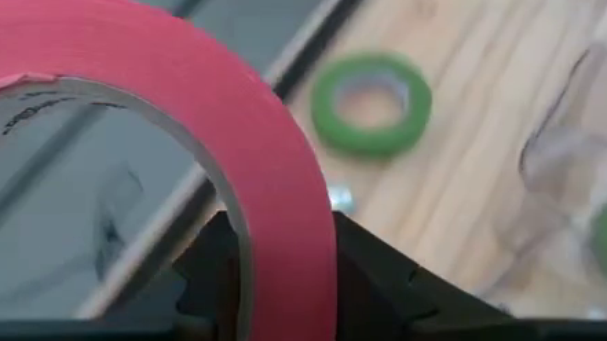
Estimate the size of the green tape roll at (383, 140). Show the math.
Physical size ≈ 11.8 cm
Edge pixels: (311, 105), (431, 105)
Size in pixels = 431 - 311 = 120 px
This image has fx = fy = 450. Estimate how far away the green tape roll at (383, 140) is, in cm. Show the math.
Distance from the camera = focal length × physical size / size in pixels = 450 × 11.8 / 120 = 44.2 cm
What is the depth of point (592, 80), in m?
0.448
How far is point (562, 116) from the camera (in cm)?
43.5
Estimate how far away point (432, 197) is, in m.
0.419
